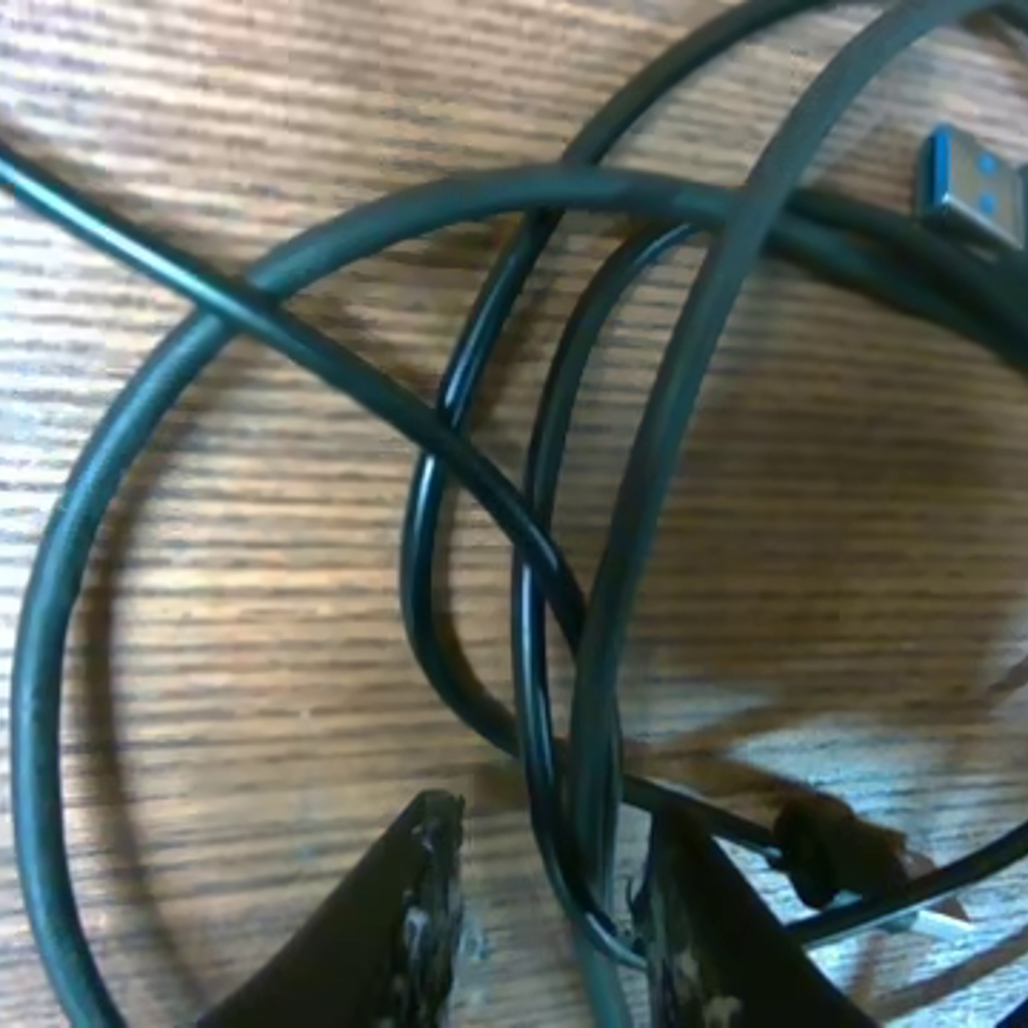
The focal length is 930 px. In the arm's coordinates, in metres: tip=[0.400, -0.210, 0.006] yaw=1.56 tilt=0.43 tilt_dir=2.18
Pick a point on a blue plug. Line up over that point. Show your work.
Blue plug: at (992, 187)
Where the gripper would land: (519, 790)
Gap right in the picture ≈ 0.056 m
Gap up in the picture ≈ 0.069 m
Picture right, in the arm's axes = (cos(yaw), sin(yaw)) = (cos(1.56), sin(1.56)) = (0.011, 1.000)
Picture up, in the arm's axes = (-sin(yaw), cos(yaw)) = (-1.000, 0.011)
Move = gap right * picture right + gap up * picture up = 0.056 * (0.011, 1.000) + 0.069 * (-1.000, 0.011) = (-0.068, 0.057) m
Target = tip + move = (0.400, -0.210) + (-0.068, 0.057) = (0.332, -0.153) m
Distance to move = sqrt((-0.068)^2 + 0.057^2) = 0.089 m
Lined up before moving (within 0.02 m)? 0.089 >= 0.02, so no
